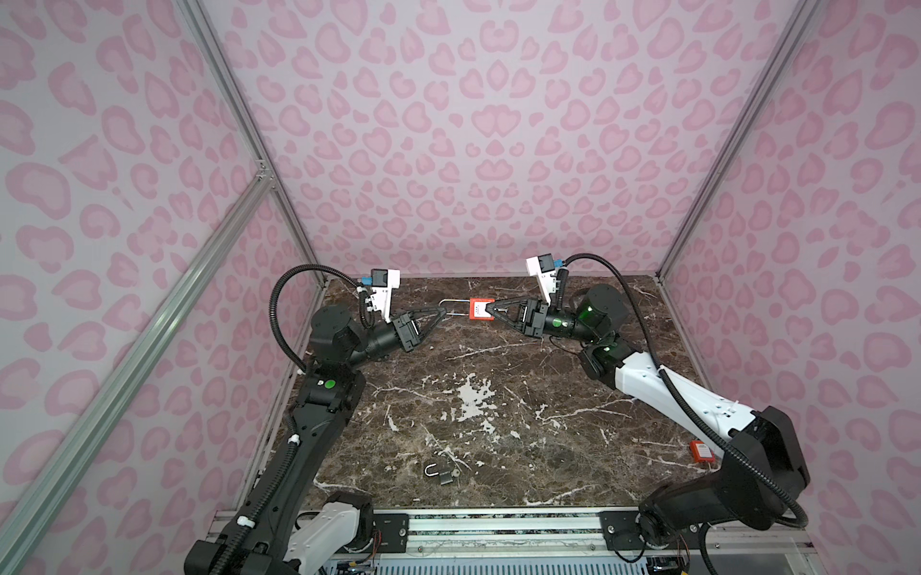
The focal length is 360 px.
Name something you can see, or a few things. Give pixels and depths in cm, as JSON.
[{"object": "small black padlock", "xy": [445, 477], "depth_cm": 81.0}]
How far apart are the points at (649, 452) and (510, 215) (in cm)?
73.4
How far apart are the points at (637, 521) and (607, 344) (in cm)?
43.3
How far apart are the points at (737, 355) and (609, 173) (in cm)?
59.0
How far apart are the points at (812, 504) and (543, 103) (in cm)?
104.5
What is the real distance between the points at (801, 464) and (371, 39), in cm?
103.8
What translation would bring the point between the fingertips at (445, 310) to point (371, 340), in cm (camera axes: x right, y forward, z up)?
-11.6, -6.4, -4.8
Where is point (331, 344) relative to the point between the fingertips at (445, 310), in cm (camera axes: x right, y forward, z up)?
-14.8, -15.2, -4.6
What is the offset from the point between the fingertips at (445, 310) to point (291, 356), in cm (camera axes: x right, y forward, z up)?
-22.3, -11.5, -6.8
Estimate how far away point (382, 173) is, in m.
0.982
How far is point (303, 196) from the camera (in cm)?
102.9
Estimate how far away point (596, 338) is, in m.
0.591
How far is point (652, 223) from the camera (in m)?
1.114
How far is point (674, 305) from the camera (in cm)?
120.1
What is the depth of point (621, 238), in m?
1.155
